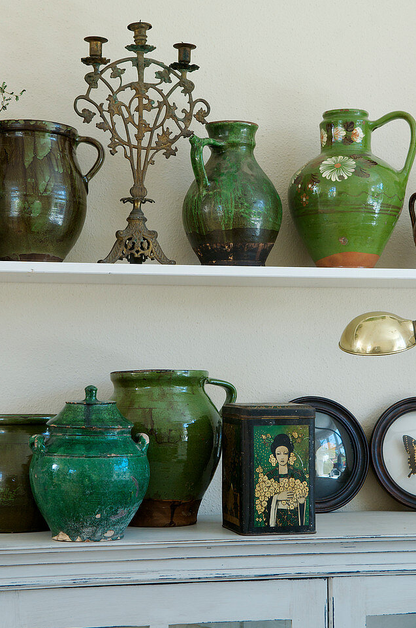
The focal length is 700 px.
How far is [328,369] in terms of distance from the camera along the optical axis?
141cm

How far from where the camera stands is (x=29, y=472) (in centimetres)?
113

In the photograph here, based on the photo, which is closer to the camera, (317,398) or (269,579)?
(269,579)

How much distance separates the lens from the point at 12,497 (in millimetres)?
1122

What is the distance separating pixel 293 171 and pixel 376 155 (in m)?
0.18

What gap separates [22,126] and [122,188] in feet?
0.83

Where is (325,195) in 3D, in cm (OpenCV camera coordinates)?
(21, -21, 125)

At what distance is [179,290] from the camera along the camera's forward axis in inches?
53.7

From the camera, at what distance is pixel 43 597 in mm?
1019

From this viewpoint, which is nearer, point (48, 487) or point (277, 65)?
point (48, 487)

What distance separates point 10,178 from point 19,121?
97mm

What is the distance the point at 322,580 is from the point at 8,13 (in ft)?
3.75

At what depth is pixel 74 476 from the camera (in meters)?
1.05

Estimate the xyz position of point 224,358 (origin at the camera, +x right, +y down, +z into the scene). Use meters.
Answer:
(0.03, 0.09, 1.37)

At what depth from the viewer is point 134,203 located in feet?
4.04

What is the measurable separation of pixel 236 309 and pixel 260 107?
0.41m

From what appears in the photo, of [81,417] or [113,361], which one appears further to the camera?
[113,361]

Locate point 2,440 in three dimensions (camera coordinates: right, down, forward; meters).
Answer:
(-0.33, 0.20, 1.14)

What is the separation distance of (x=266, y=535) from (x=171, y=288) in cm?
49

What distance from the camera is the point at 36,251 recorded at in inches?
45.4

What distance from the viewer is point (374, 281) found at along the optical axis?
130cm
